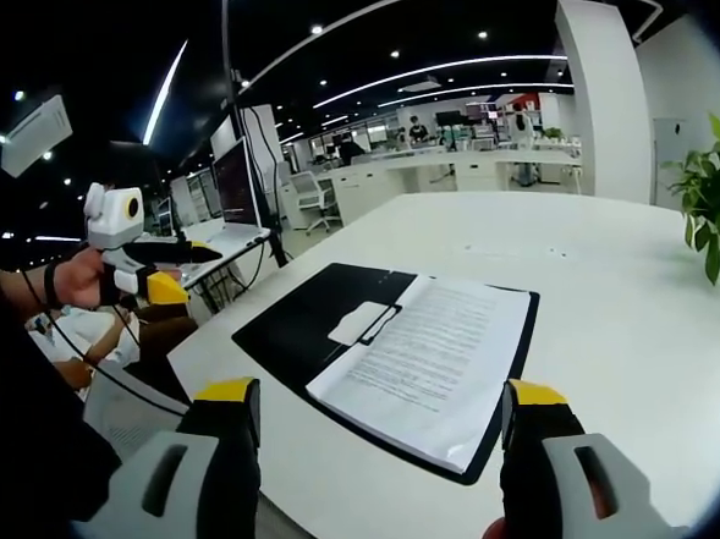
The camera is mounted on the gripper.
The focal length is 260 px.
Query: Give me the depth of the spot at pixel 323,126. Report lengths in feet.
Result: 17.1 ft.
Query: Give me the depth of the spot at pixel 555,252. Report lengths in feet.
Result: 1.5 ft.
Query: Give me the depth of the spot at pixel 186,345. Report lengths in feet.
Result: 1.6 ft.
